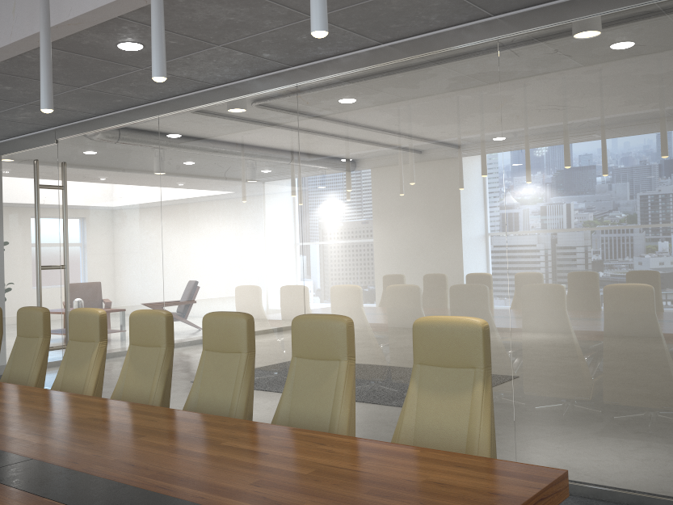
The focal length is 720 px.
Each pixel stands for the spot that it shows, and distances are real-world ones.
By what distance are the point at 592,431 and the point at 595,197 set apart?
163cm

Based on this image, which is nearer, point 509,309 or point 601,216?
point 601,216

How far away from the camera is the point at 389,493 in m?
2.57

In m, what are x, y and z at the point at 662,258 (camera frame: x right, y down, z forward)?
(2.13, 0.04, 4.71)

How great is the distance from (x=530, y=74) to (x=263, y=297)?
3207 mm

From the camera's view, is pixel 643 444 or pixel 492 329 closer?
pixel 643 444

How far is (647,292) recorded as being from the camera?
4770mm

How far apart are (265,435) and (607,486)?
2.75 metres

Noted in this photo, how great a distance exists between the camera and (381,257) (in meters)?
6.05

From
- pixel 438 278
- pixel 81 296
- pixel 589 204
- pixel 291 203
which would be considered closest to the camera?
pixel 589 204

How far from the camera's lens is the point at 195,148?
745 centimetres

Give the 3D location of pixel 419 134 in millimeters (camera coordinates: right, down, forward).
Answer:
(677, -960, 5808)

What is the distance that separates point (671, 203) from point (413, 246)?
1.98 m

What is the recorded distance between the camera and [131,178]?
26.6 feet

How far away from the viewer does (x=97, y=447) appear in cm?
336

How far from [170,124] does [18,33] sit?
235 centimetres

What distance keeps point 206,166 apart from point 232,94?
807 mm

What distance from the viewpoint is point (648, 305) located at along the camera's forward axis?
4.77 metres

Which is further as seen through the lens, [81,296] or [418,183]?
[81,296]

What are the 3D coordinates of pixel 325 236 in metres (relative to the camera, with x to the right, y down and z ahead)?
(-0.09, -0.15, 6.42)

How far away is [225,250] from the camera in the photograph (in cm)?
720

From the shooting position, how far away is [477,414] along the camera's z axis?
11.8 ft

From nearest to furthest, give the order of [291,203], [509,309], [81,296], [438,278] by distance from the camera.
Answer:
[509,309] < [438,278] < [291,203] < [81,296]
